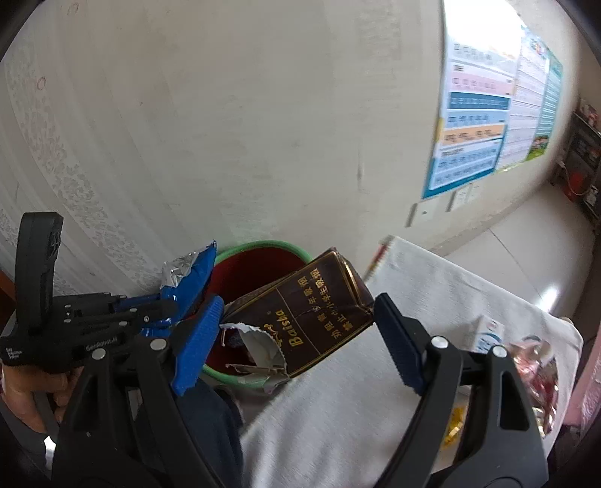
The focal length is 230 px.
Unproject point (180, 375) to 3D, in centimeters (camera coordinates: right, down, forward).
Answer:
(-4.1, 4.9, 6.2)

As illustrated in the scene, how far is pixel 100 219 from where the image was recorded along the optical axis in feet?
0.93

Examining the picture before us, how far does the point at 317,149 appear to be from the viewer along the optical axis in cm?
34.8

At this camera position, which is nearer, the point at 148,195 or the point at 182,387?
the point at 182,387

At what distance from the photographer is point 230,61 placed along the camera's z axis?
0.21 m

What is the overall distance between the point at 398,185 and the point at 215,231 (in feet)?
1.27

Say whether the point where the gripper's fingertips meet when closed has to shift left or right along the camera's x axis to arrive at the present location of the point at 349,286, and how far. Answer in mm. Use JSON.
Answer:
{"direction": "right", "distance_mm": 26}

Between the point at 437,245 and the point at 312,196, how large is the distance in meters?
0.62

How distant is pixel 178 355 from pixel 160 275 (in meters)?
0.44

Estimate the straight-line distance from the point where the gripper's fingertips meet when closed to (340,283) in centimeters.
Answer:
2.5

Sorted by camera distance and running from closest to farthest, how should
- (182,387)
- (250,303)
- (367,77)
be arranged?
(182,387) < (250,303) < (367,77)

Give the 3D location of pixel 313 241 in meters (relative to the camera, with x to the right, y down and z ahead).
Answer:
(0.033, 0.013, 0.505)

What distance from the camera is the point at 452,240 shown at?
793mm

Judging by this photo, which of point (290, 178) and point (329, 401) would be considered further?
point (290, 178)

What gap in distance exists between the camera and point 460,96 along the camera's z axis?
332mm

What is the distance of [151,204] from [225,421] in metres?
0.34

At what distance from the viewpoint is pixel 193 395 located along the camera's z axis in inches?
8.76

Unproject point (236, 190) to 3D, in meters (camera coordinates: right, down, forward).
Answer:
(-0.099, -0.071, 0.353)

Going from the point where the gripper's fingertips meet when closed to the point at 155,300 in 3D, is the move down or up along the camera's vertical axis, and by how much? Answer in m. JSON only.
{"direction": "down", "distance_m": 0.026}

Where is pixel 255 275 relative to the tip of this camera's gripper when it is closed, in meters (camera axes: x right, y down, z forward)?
(-0.087, 0.043, 0.320)

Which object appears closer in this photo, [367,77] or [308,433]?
[308,433]

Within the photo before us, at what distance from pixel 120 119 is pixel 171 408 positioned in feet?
1.06

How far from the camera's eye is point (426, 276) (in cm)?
33.6

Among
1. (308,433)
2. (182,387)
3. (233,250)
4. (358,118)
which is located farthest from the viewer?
(233,250)

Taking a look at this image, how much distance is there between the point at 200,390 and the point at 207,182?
303 millimetres

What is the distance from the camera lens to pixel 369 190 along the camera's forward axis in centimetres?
45.0

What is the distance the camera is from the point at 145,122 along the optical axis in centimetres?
22.5
